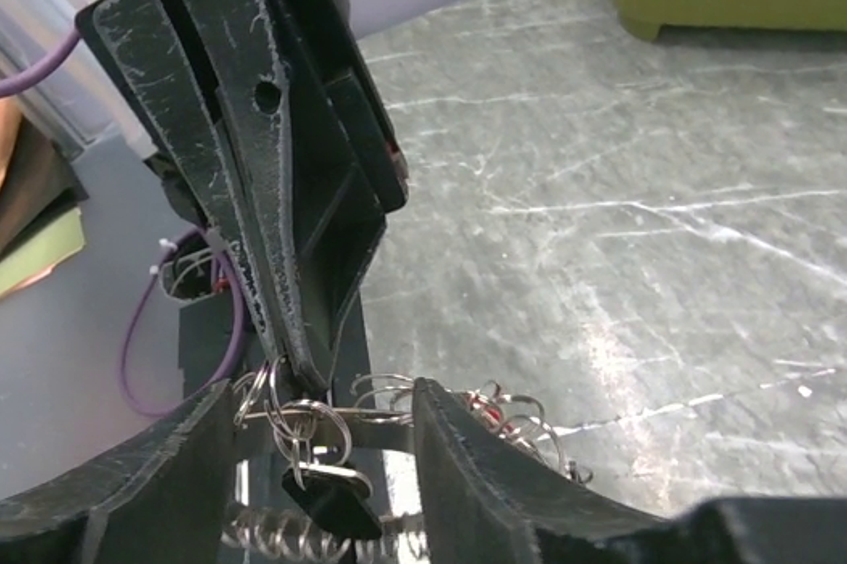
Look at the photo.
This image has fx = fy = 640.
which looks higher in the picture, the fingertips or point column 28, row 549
The fingertips.
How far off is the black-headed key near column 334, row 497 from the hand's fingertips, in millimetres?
Approximately 38mm.
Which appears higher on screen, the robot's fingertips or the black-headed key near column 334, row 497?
The robot's fingertips.
